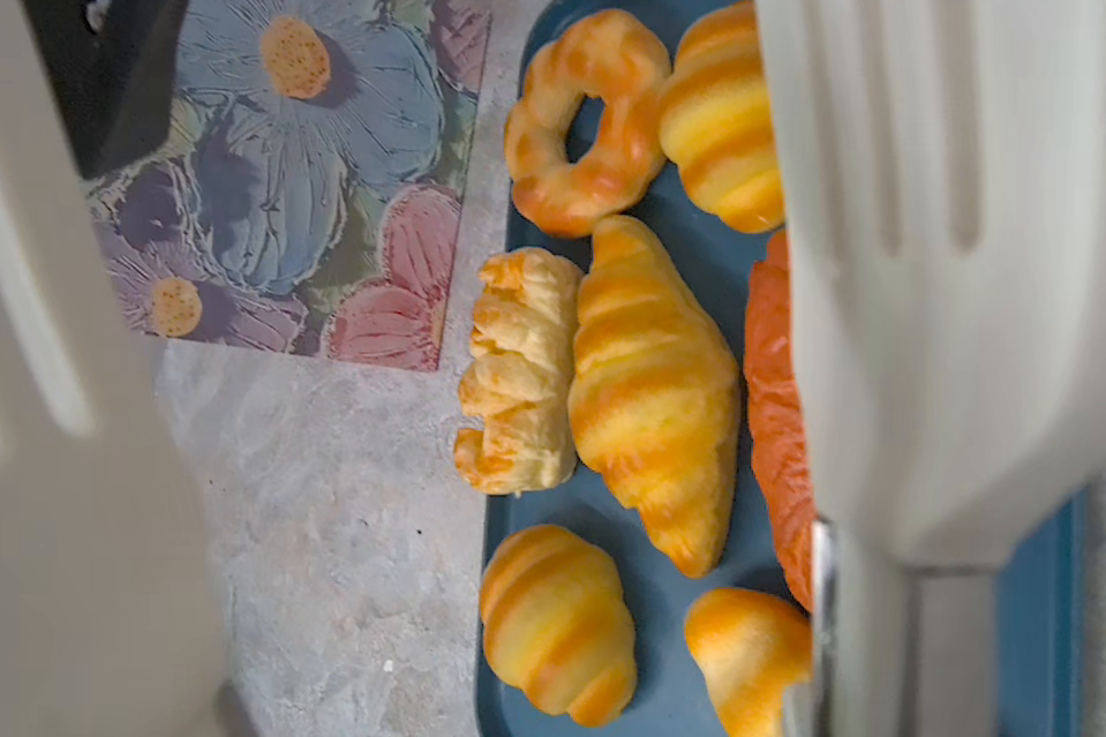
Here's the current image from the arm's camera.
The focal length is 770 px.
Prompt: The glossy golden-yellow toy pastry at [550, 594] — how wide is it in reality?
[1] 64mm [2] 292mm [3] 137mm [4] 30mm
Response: [1] 64mm

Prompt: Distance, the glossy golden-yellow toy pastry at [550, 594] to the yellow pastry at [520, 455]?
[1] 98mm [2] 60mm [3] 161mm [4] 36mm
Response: [2] 60mm

